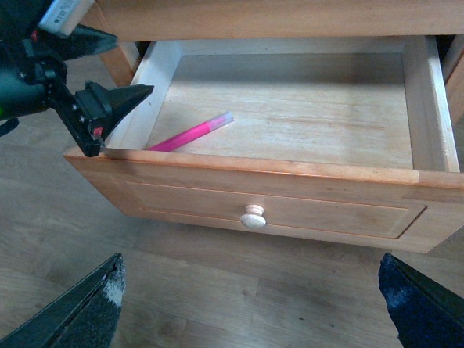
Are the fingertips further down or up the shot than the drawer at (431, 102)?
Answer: down
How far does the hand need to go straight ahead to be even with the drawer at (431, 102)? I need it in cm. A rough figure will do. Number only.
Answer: 23
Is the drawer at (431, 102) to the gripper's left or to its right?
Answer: right
